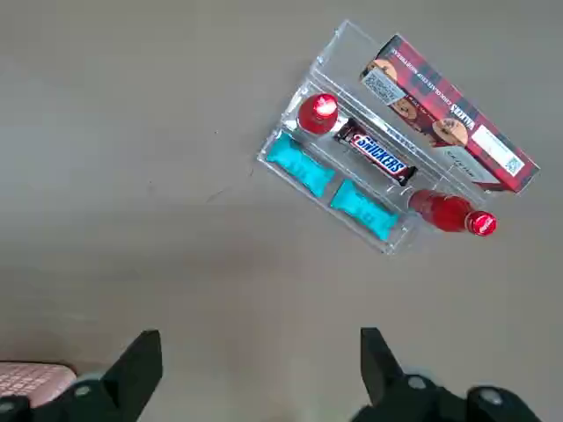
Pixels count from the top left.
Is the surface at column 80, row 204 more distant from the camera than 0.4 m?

yes

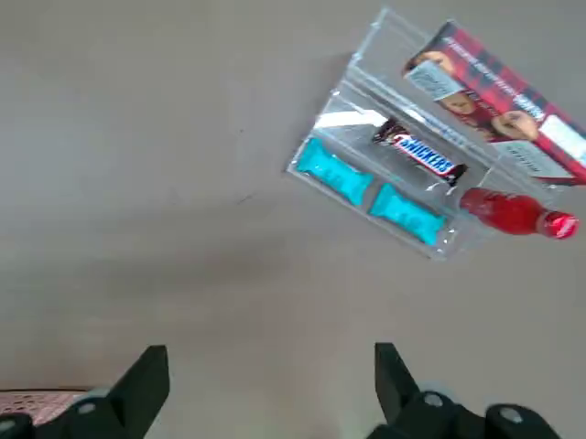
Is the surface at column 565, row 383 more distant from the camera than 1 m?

no

